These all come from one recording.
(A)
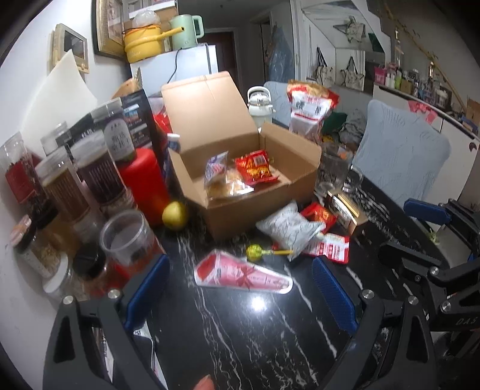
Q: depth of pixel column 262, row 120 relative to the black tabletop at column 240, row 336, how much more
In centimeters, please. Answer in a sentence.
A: Compared with the black tabletop at column 240, row 336, pixel column 262, row 120 is farther from the lens by 48.7cm.
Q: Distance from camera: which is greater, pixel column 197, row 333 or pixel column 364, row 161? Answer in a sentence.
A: Of pixel column 197, row 333 and pixel column 364, row 161, the more distant from the viewpoint is pixel column 364, row 161.
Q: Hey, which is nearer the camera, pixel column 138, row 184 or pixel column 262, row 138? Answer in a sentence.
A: Comparing how far pixel column 138, row 184 and pixel column 262, row 138 are from the camera, the nearer is pixel column 138, row 184.
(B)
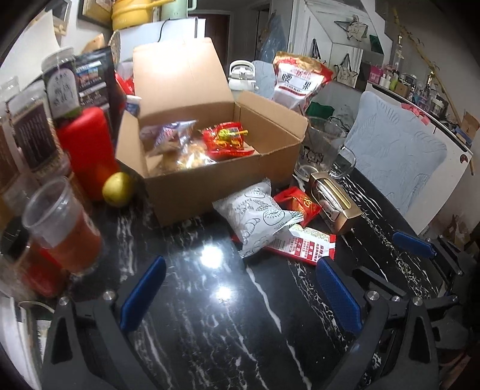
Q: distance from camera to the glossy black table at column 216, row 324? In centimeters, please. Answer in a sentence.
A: Seen from the camera, the glossy black table at column 216, row 324 lies at a depth of 16.2cm.
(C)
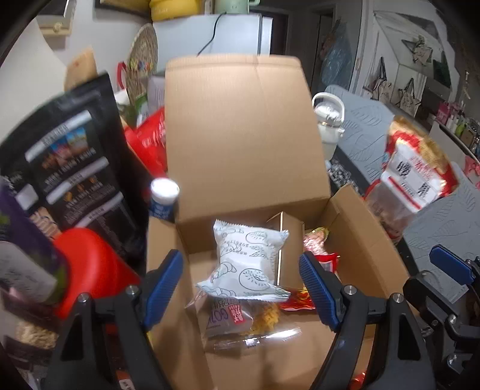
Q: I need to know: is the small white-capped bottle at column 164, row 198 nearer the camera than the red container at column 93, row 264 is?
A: No.
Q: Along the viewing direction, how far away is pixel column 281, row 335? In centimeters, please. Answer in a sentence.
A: Looking through the camera, pixel column 281, row 335 is about 18.2cm away.
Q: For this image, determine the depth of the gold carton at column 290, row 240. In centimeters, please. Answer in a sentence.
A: From the viewpoint of this photo, the gold carton at column 290, row 240 is 22.3cm away.
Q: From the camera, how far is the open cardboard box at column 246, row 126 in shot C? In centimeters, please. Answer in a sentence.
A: The open cardboard box at column 246, row 126 in shot C sits 23.5cm from the camera.
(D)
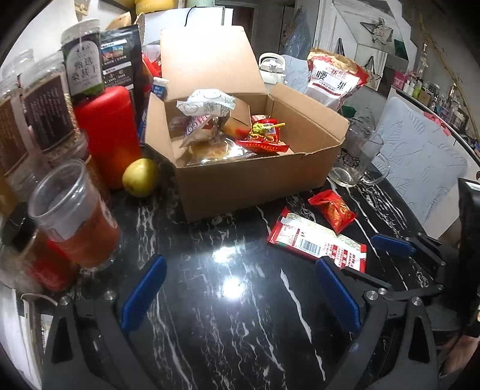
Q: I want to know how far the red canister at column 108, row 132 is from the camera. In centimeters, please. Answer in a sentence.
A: The camera's distance to the red canister at column 108, row 132 comes out to 18.9cm.
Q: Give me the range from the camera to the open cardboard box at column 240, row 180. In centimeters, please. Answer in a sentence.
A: The depth at the open cardboard box at column 240, row 180 is 20.4cm.
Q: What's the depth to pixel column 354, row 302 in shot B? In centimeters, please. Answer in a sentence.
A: Along the camera's viewing axis, pixel column 354, row 302 in shot B is 6.2cm out.
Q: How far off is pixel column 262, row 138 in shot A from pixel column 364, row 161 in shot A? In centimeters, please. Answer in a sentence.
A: The real-world distance between pixel column 364, row 161 in shot A and pixel column 262, row 138 in shot A is approximately 54.1cm.
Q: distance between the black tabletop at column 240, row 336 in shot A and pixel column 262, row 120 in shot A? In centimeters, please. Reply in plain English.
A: Straight-line distance, the black tabletop at column 240, row 336 in shot A to pixel column 262, row 120 in shot A: 71.9cm.
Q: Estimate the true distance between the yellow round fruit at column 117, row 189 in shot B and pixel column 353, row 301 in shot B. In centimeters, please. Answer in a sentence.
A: In the real scene, the yellow round fruit at column 117, row 189 in shot B and pixel column 353, row 301 in shot B are separated by 29.3cm, point to point.
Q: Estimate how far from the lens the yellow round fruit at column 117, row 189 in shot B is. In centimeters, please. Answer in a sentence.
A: The camera sees the yellow round fruit at column 117, row 189 in shot B at a depth of 23.0cm.
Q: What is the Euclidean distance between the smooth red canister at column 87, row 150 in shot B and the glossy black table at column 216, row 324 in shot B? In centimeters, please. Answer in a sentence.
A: The straight-line distance between the smooth red canister at column 87, row 150 in shot B and the glossy black table at column 216, row 324 in shot B is 29.1cm.
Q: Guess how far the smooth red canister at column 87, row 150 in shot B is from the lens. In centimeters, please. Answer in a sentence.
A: The estimated depth of the smooth red canister at column 87, row 150 in shot B from the camera is 19.7cm.
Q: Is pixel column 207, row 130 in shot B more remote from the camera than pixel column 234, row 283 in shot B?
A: Yes.
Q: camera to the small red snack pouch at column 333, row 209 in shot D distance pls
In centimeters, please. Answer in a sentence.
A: The small red snack pouch at column 333, row 209 in shot D has a depth from the camera of 23.1cm.
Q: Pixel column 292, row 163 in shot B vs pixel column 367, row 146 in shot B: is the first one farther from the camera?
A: No.
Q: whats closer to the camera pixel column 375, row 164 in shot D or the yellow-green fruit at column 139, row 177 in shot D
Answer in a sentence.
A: Of pixel column 375, row 164 in shot D and the yellow-green fruit at column 139, row 177 in shot D, the lower depth value goes to the yellow-green fruit at column 139, row 177 in shot D.
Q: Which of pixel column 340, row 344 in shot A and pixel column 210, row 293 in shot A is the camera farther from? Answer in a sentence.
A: Between pixel column 340, row 344 in shot A and pixel column 210, row 293 in shot A, the one lying at greater depth is pixel column 210, row 293 in shot A.
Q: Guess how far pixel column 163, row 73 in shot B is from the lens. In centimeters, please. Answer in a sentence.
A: Seen from the camera, pixel column 163, row 73 in shot B lies at a depth of 33.3cm.
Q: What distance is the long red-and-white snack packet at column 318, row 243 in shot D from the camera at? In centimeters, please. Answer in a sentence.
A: The range from the camera to the long red-and-white snack packet at column 318, row 243 in shot D is 21.3cm.
